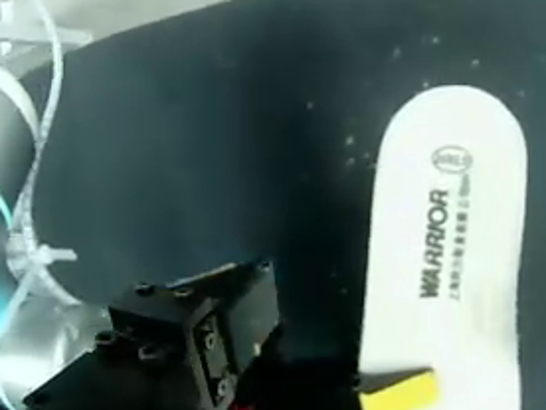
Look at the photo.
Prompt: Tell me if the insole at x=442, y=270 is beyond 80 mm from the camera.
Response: Yep.

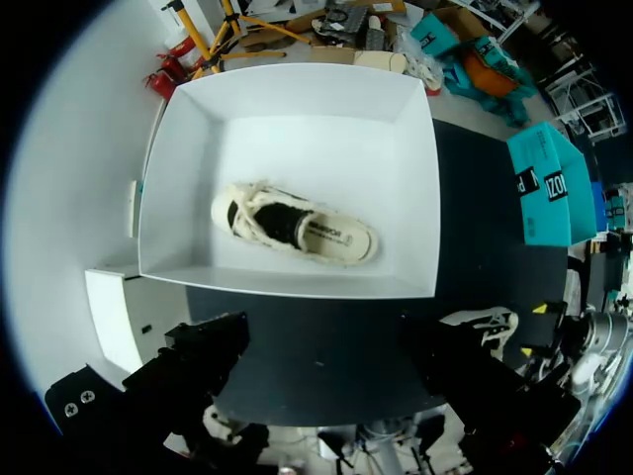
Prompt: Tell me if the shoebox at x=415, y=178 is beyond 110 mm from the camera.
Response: Yep.

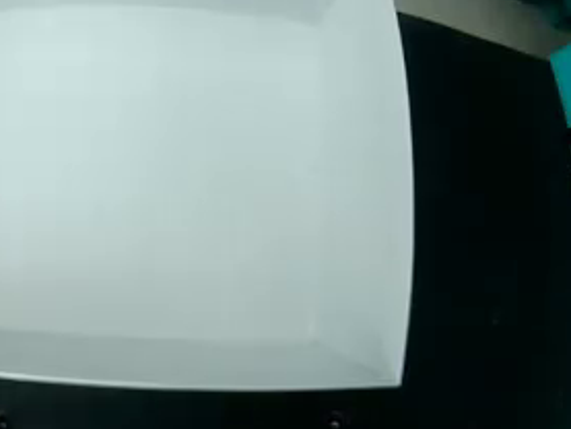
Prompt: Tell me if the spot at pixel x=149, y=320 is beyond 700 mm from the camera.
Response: Nope.

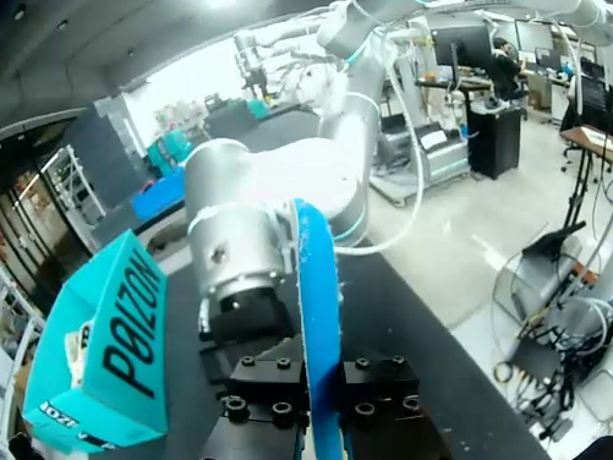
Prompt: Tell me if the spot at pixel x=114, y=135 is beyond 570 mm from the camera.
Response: Yep.

